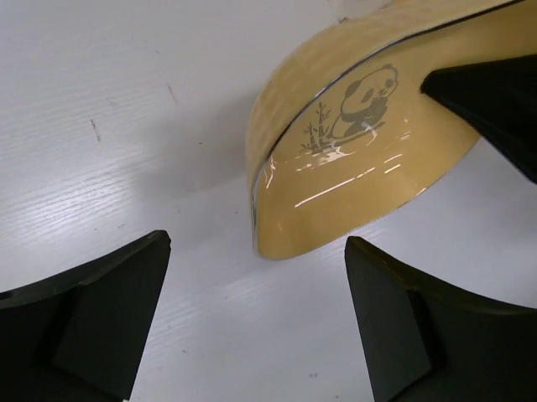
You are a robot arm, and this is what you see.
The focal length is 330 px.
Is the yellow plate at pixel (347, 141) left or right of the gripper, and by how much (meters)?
0.049 m to the right to line up with the yellow plate at pixel (347, 141).
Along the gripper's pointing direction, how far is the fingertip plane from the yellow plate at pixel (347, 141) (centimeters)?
5.8 cm more.
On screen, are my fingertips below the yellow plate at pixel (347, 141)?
Yes.
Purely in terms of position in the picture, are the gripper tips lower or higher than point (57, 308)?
In the picture, the gripper tips appear higher than point (57, 308).
